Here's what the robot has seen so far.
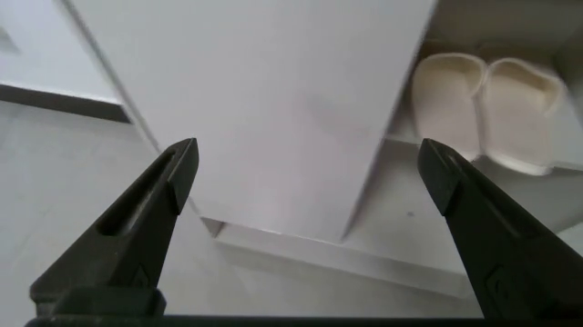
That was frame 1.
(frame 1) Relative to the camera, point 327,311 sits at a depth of 56.5 centimeters.
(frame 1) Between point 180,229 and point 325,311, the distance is 36.0 centimeters.
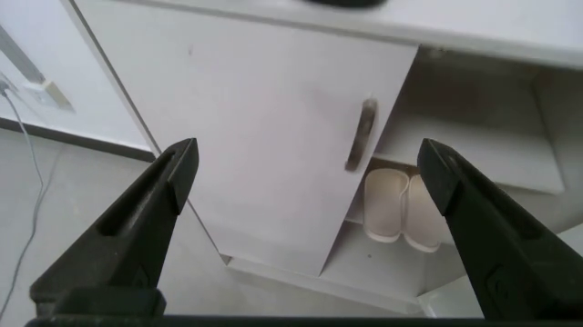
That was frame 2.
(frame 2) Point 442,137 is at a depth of 43.5 centimeters.
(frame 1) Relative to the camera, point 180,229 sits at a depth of 67.3 centimeters.
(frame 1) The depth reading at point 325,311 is 56.5 centimeters.
